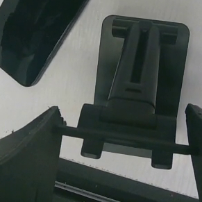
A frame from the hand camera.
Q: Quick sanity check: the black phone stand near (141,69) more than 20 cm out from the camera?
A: No
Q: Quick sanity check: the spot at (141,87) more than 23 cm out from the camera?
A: No
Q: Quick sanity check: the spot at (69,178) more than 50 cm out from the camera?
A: No
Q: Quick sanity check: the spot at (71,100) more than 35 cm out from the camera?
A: No
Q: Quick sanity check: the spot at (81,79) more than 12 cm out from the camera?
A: Yes
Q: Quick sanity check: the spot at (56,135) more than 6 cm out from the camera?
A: Yes
